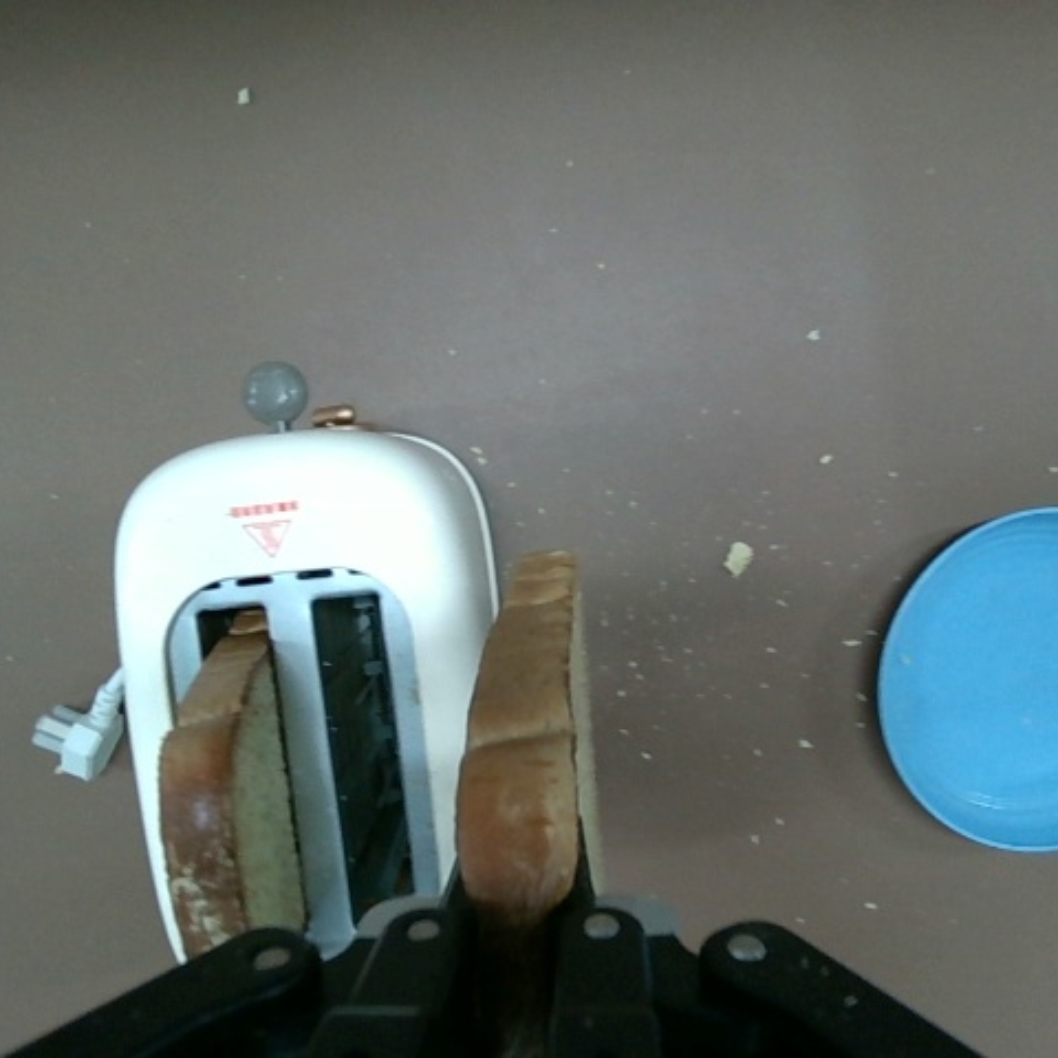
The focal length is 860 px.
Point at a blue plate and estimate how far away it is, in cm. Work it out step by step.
Location: (1045, 684)
Opposite edges: (1046, 510), (1046, 849)
Size in the image = 849 − 510 = 339 px
Physical size ≈ 19.6 cm
Distance from the camera = focal length × physical size / size in the image = 860 × 19.6 / 339 = 49.7 cm
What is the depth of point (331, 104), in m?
0.45
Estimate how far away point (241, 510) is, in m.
0.30
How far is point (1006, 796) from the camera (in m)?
0.50
